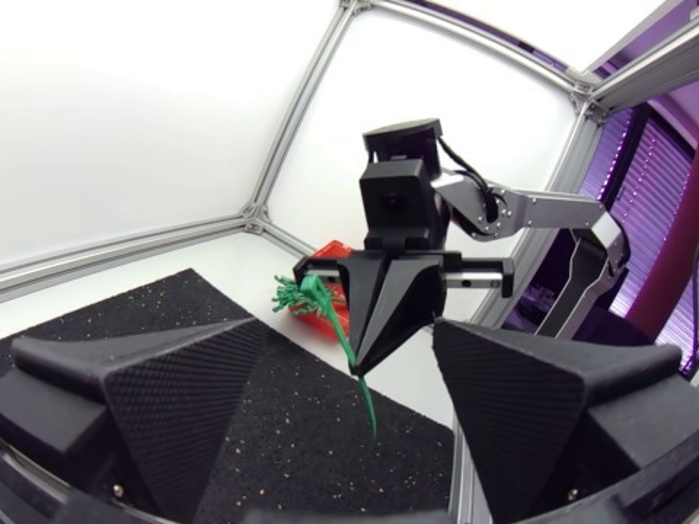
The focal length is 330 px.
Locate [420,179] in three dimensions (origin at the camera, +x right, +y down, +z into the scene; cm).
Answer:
(4.6, -5.4, 20.8)

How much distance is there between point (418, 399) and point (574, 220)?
41.4 cm

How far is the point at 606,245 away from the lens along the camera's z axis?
1.150ft

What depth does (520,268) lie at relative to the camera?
0.77m

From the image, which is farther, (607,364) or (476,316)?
(476,316)

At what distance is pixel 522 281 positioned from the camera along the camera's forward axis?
770 mm

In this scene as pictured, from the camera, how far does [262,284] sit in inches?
28.05

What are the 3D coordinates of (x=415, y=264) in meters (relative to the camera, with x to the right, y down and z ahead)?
(0.041, 0.002, 0.201)

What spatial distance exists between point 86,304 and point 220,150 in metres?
0.46

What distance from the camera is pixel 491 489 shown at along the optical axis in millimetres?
65

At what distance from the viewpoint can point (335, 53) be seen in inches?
30.92

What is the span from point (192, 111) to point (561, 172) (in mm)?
849

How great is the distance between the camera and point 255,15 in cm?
50.9

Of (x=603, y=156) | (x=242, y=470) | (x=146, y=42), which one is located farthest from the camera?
(x=603, y=156)

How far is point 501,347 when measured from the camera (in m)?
0.07

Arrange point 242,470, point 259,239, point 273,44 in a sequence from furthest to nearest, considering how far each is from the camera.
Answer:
point 259,239 → point 273,44 → point 242,470

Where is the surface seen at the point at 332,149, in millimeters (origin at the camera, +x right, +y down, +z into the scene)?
(-45, -306, 860)

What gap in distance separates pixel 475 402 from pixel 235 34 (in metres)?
0.69

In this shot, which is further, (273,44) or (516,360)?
(273,44)

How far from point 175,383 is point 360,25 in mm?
966

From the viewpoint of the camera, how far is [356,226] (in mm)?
895

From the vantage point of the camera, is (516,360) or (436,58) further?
(436,58)

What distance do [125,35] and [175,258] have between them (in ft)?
1.48
